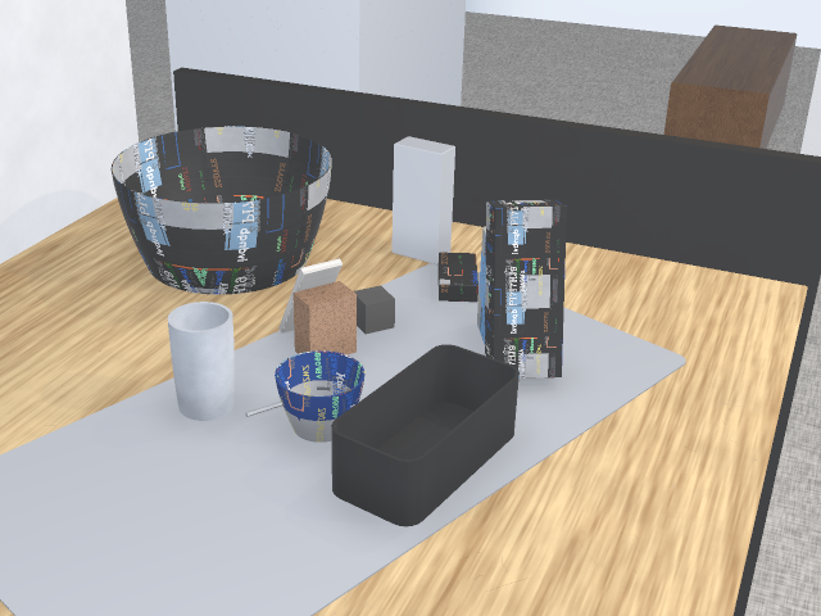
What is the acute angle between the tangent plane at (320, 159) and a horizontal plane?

84°

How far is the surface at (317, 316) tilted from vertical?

0°

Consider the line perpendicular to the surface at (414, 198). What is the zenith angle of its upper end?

90°

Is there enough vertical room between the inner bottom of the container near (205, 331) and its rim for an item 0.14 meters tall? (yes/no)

no

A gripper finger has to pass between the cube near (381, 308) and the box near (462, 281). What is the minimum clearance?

0.07 meters

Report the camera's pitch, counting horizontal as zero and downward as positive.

28°

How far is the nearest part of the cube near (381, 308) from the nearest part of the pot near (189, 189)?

0.10 meters

